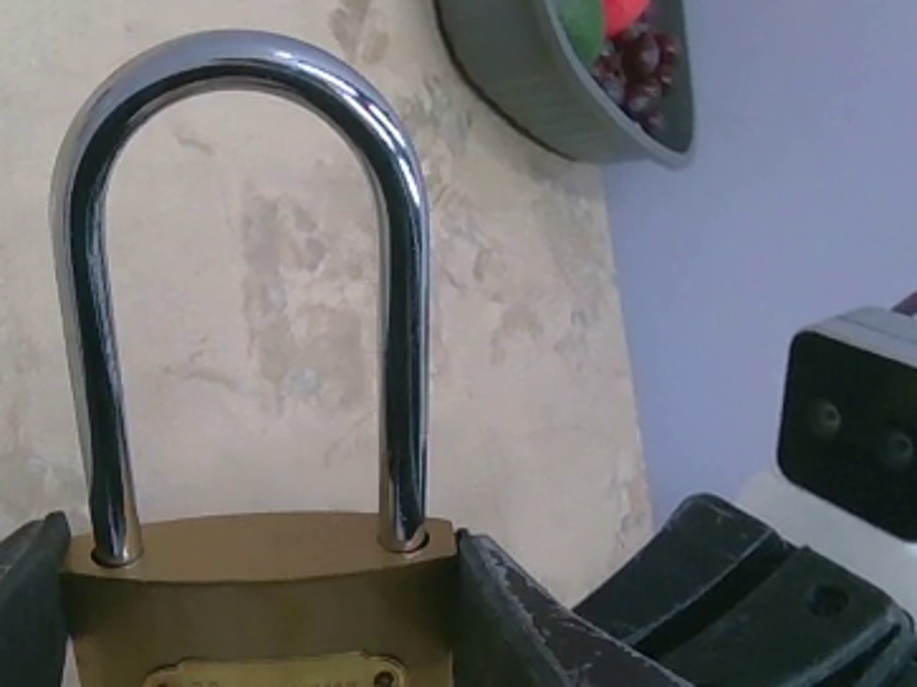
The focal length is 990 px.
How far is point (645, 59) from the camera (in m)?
0.583
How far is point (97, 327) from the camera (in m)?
0.127
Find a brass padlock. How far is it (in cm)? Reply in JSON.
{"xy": [261, 657], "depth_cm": 13.7}
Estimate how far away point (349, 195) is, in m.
0.407
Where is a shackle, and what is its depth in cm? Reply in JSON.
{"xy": [193, 64], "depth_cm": 12.2}
